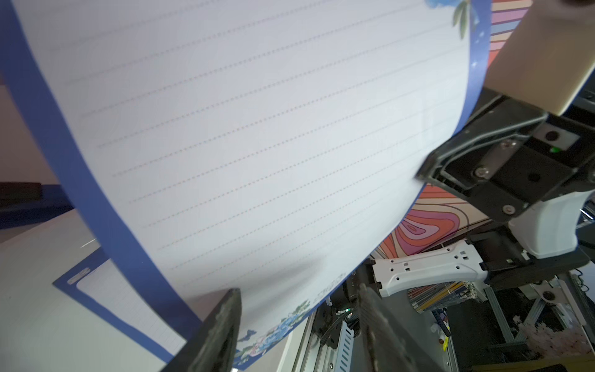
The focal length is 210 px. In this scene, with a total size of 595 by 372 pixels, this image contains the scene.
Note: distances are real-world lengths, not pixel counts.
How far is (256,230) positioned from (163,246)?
32 mm

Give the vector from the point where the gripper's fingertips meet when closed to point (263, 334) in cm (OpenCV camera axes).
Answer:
(-2.2, 3.9, 3.6)

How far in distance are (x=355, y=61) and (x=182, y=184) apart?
0.215 ft

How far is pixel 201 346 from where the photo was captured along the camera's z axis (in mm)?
62

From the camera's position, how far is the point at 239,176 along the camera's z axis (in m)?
0.069

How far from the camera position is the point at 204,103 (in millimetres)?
56

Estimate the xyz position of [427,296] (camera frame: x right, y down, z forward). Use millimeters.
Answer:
(426, 352, 687)

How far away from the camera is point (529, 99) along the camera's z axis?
0.437 feet

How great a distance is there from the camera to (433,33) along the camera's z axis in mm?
75

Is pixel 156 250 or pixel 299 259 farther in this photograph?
pixel 299 259

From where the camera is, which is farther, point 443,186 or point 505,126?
point 443,186

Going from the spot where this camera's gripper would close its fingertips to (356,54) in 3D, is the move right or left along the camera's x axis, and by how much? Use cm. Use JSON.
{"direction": "right", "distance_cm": 1.8}

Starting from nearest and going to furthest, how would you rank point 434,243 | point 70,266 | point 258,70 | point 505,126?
1. point 258,70
2. point 505,126
3. point 70,266
4. point 434,243

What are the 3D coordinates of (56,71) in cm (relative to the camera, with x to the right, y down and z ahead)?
(-5.4, -2.3, 4.6)

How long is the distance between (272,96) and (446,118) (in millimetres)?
85

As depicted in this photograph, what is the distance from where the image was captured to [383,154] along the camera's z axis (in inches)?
3.53

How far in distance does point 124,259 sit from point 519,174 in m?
0.237

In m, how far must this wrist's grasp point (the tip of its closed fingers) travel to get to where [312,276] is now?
0.028

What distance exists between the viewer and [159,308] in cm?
8.3

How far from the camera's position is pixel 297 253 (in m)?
0.103

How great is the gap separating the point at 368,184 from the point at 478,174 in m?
0.116

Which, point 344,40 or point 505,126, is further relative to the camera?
point 505,126

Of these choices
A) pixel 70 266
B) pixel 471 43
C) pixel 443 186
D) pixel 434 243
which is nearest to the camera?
pixel 471 43

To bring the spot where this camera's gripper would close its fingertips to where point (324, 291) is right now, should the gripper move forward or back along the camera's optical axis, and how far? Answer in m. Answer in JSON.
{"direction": "forward", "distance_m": 0.050}

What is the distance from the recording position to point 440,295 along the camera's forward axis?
2.171 feet

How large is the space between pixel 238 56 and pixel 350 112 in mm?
40

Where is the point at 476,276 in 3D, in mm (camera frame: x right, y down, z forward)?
(328, 161, 383)
